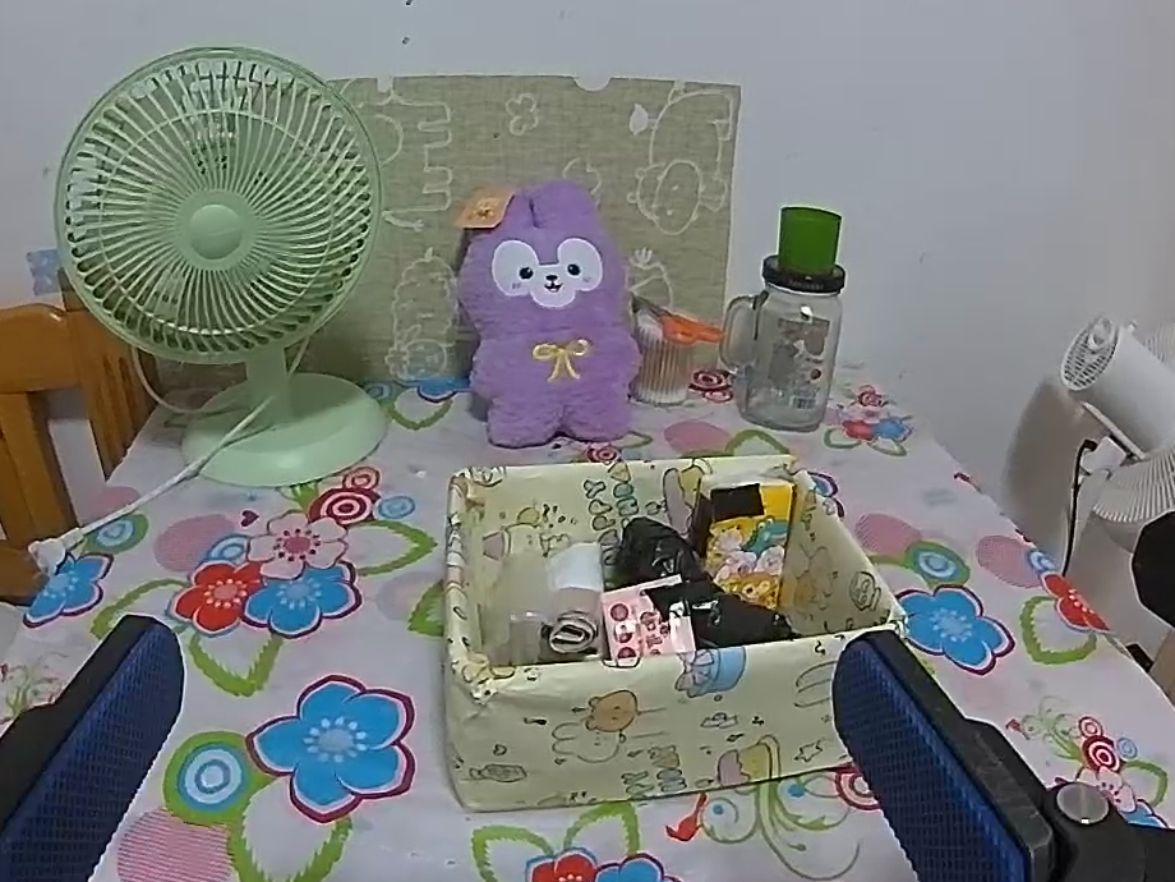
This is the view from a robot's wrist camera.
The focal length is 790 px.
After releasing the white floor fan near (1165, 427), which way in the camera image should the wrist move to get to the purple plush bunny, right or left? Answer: Left
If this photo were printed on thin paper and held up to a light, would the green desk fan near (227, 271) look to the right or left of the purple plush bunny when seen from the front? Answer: Left
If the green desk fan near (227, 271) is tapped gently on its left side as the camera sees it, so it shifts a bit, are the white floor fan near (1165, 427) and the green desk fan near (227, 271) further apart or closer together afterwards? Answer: Closer together
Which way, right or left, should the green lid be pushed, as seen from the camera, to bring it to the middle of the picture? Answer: Left
